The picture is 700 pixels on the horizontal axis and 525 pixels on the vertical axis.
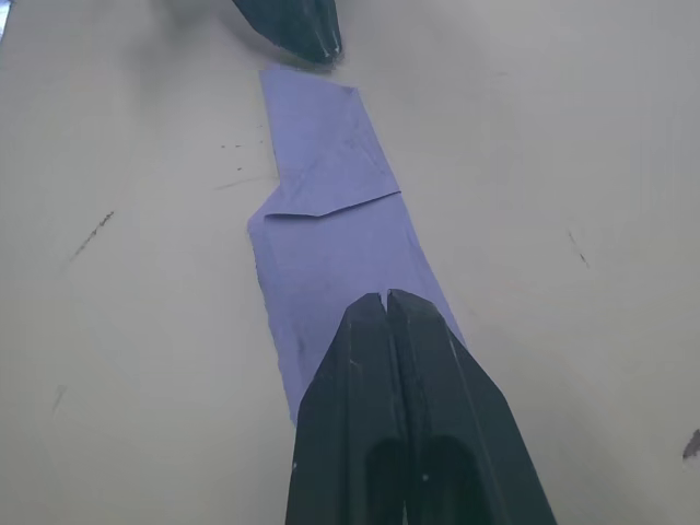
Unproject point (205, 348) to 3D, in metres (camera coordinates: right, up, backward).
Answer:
(-0.036, -0.022, -0.104)

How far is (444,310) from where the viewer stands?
108mm

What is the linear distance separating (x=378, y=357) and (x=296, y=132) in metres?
0.094

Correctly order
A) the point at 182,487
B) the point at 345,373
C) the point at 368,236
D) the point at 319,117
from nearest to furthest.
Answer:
1. the point at 345,373
2. the point at 182,487
3. the point at 368,236
4. the point at 319,117

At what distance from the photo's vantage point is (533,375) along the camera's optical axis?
0.325ft

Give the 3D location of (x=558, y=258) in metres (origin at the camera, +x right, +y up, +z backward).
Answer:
(0.056, 0.000, -0.115)

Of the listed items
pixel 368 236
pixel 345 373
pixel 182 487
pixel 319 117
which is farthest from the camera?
pixel 319 117

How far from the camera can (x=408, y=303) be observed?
0.086 m

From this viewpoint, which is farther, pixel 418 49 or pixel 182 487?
pixel 418 49

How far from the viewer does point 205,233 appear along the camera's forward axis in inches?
4.82

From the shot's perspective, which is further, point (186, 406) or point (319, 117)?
point (319, 117)

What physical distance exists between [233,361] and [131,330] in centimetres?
2.9

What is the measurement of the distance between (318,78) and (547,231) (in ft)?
0.314

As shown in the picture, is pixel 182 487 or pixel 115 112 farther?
pixel 115 112

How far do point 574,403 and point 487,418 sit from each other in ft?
0.153

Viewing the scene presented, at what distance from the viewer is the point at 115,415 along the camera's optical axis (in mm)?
97

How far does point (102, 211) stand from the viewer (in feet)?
0.422

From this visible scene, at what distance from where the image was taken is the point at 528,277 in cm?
11.2

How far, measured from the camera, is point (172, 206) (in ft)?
0.421

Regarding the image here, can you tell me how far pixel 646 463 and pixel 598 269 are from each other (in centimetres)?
4.7

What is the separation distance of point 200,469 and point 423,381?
56 millimetres

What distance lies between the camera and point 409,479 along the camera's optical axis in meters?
0.061

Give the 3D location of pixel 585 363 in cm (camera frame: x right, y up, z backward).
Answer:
(5.5, -2.5, -10.0)
